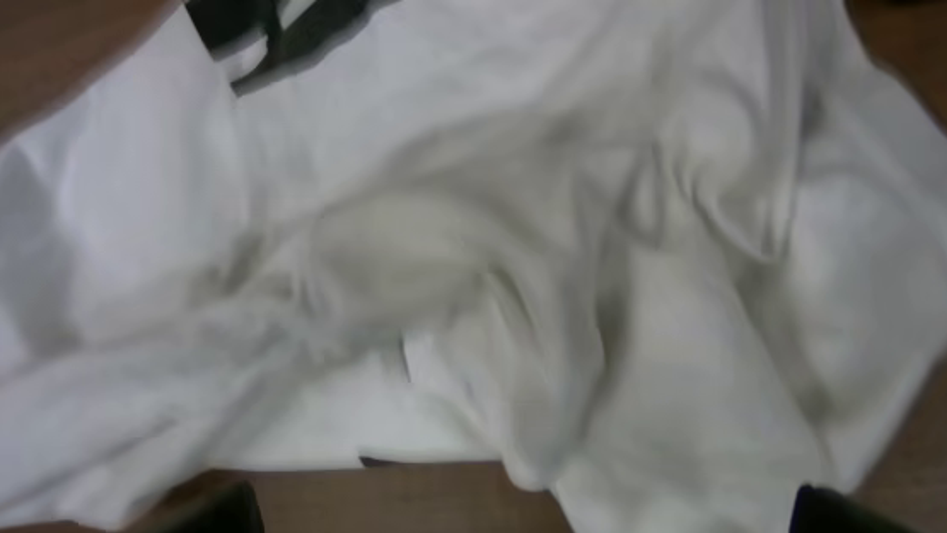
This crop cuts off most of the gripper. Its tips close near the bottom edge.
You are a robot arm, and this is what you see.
gripper pushed 4 cm where it points... still short of the white garment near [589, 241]? Return a boolean.

true

What side-to-side motion aligns the claw with the white garment?

The side-to-side move that centers the gripper on the white garment is 1.5 cm right.

how much up/down does the arm need to go, in the end effector's frame, to face the white garment straight on

From the hand camera's perspective, the white garment is offset from the gripper centerline by 2.2 cm up.

